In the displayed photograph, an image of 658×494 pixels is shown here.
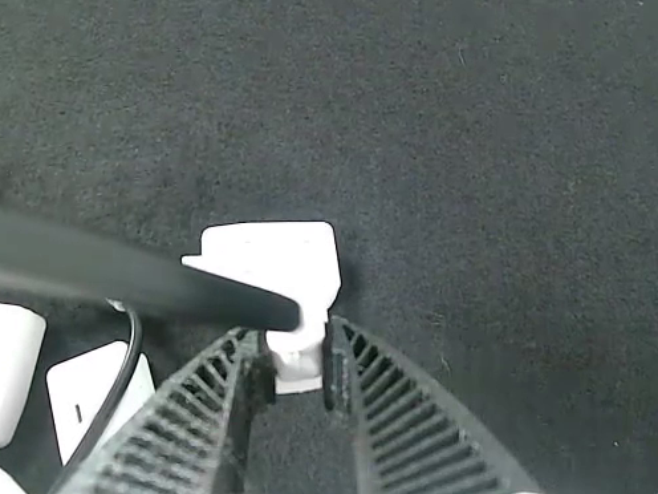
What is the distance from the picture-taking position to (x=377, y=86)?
27.4 cm

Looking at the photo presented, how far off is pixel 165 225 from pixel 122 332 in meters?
0.05

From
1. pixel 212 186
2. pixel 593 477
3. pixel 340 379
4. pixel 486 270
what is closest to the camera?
pixel 340 379

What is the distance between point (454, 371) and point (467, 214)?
0.07 metres

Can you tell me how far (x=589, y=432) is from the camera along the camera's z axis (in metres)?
0.20

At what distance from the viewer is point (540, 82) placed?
269 mm

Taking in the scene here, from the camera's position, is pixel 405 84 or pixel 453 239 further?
pixel 405 84

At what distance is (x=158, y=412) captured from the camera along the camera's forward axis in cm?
10.2

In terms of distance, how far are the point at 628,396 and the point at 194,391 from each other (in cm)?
16.4

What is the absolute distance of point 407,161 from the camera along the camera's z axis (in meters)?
0.26

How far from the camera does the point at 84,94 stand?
0.921 feet

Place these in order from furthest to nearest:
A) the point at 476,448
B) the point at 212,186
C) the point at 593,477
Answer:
the point at 212,186
the point at 593,477
the point at 476,448

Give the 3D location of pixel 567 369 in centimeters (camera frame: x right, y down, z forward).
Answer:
(8.5, 4.4, 21.3)

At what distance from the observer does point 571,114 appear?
261 millimetres

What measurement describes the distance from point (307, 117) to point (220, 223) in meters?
0.06

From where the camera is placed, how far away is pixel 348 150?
0.850 ft

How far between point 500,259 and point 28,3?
0.26 meters

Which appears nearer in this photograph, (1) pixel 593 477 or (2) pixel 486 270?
(1) pixel 593 477

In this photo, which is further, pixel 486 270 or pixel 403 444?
pixel 486 270

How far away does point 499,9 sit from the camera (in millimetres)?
290

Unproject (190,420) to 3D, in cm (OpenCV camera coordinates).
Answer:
(-2.3, 2.9, 10.1)

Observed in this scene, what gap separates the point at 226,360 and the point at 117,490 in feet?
0.11

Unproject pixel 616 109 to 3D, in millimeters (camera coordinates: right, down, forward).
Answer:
(124, -59, 261)
